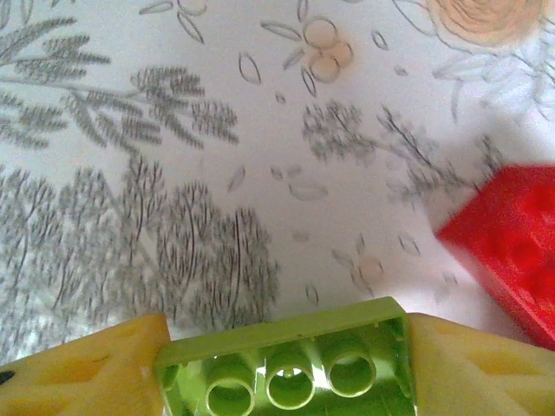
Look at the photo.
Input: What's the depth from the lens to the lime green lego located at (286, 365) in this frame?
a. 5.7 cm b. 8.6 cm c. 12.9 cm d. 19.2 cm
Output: b. 8.6 cm
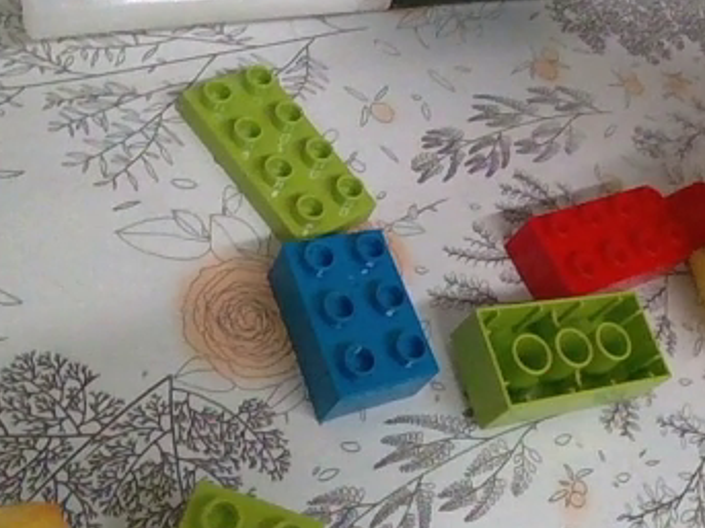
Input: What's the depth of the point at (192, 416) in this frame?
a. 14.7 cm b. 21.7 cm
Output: b. 21.7 cm
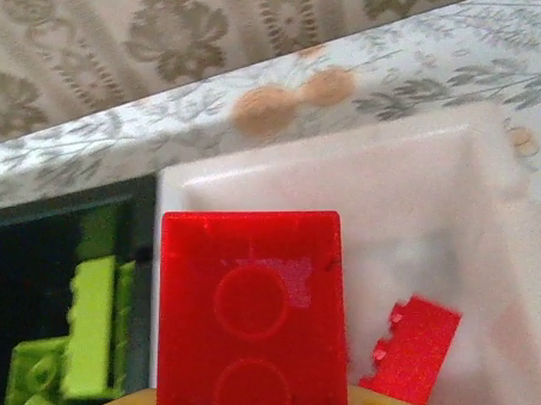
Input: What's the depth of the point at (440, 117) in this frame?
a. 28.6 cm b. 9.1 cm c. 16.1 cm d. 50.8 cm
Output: c. 16.1 cm
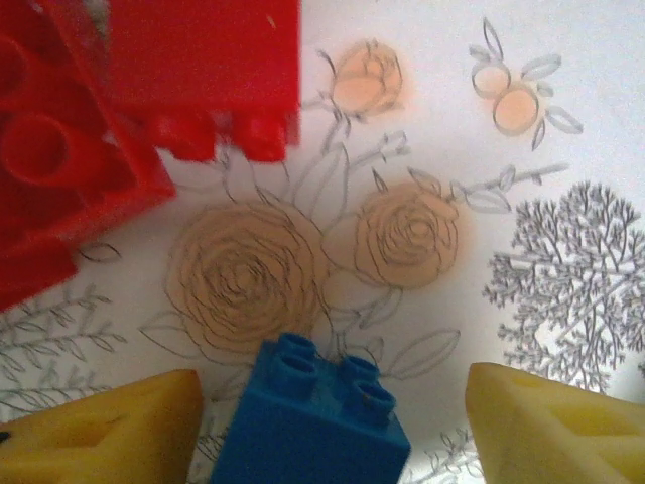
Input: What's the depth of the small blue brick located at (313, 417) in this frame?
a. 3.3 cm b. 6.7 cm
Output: b. 6.7 cm
